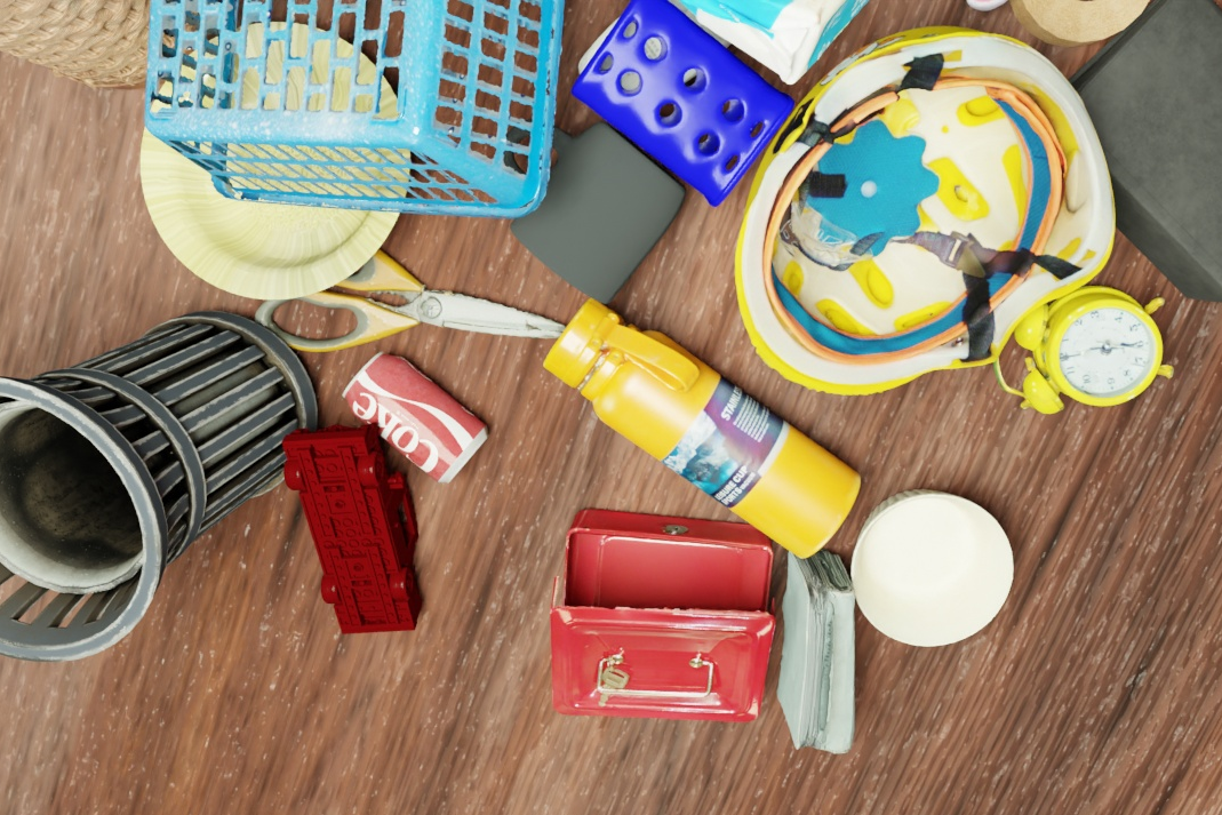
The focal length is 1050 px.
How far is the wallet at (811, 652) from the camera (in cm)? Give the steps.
Edges: (822, 549), (819, 750)
Real size across the line of sight ≈ 14.8 cm
Size in the image = √((822 − 819)² + (750 − 549)²) = 201 px
Depth = focal length × real size / size in the image = 1050 × 14.8 / 201 = 77.3 cm
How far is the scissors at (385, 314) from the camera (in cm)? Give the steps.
Edges: (275, 333), (546, 318)
Real size across the line of sight ≈ 19.5 cm
Size in the image = √((546 − 275)² + (333 − 318)²) = 271 px
Depth = focal length × real size / size in the image = 1050 × 19.5 / 271 = 75.6 cm
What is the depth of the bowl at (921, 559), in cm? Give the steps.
Edges: (850, 568), (1013, 568)
Real size across the line of sight ≈ 12.0 cm
Size in the image = 1013 − 850 = 163 px
Depth = focal length × real size / size in the image = 1050 × 12.0 / 163 = 77.3 cm
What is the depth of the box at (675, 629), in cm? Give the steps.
Edges: (549, 614), (774, 616)
Real size across the line of sight ≈ 16.7 cm
Size in the image = √((774 − 549)² + (616 − 614)²) = 225 px
Depth = focal length × real size / size in the image = 1050 × 16.7 / 225 = 77.9 cm
